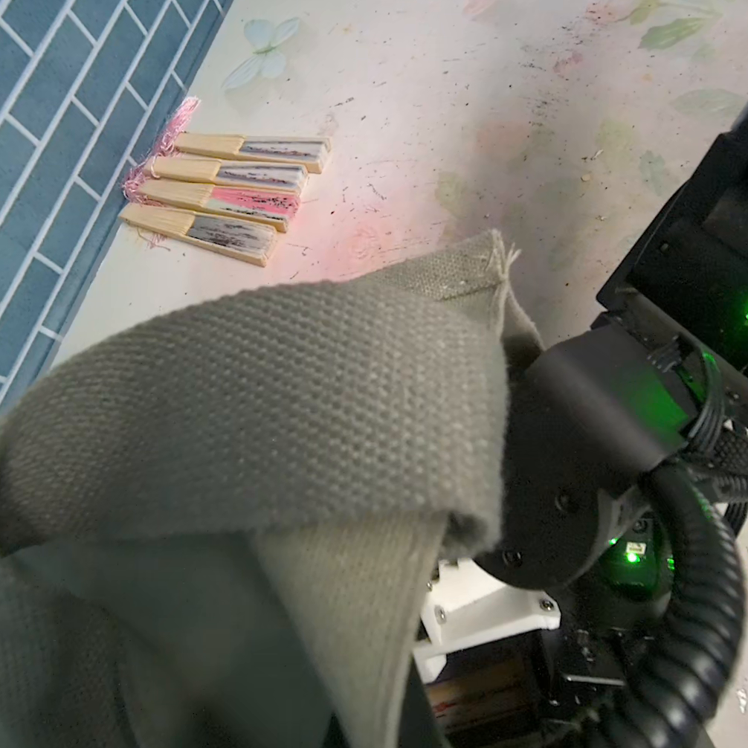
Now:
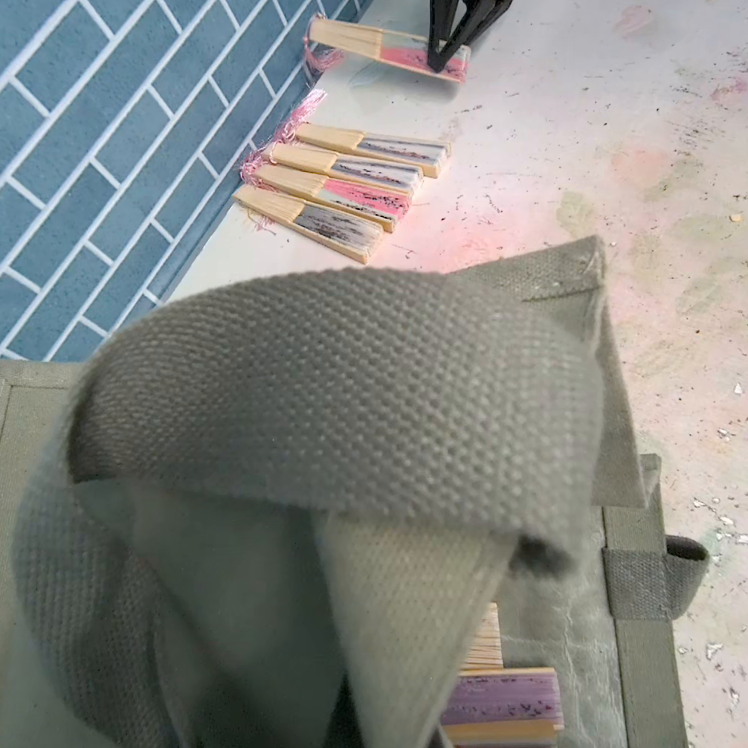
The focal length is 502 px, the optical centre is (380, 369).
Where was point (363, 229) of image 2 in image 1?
[257, 233]
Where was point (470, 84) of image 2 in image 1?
[339, 77]
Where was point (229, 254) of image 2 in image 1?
[124, 277]
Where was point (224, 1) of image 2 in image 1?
[75, 17]
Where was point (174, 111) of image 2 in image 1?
[39, 137]
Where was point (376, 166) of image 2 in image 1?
[261, 168]
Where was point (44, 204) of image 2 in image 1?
out of view
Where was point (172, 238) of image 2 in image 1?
[60, 269]
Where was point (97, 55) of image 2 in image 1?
out of view
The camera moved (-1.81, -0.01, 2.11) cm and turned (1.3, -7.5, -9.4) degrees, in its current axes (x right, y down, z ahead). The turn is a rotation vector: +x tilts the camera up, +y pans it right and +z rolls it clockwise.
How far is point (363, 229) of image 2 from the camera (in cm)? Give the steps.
Same point in image 1: (257, 233)
Lens distortion: small, but non-square pixels can throw off triangulation
Depth ≈ 48.0 cm
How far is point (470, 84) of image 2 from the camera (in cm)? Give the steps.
Same point in image 1: (339, 77)
Lens distortion: small, but non-square pixels can throw off triangulation
Depth ≈ 52.6 cm
